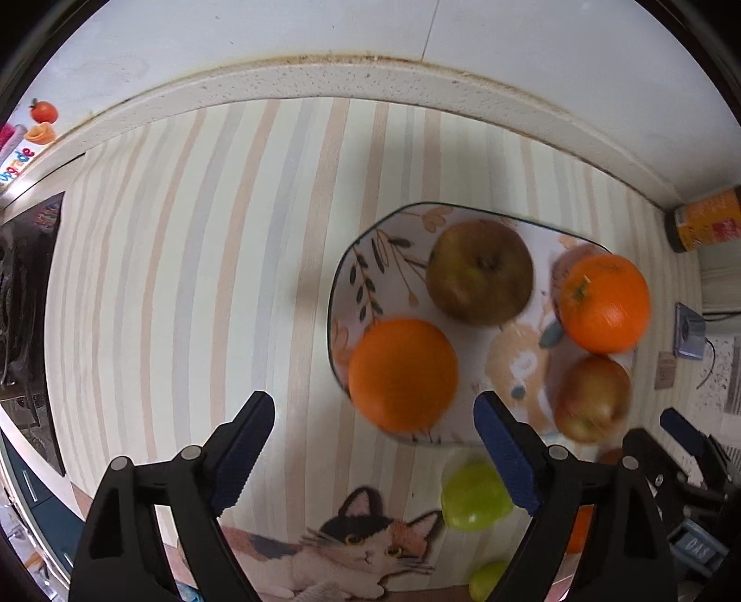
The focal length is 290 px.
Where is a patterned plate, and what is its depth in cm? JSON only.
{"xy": [371, 260], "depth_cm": 17.6}
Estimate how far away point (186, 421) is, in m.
0.183
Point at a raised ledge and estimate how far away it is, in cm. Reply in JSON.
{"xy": [324, 79], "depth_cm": 17.5}
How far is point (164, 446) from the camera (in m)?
0.180
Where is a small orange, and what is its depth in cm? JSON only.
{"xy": [403, 373], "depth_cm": 13.2}
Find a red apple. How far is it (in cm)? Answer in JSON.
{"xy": [593, 398], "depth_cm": 14.5}
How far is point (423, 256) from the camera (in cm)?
18.9
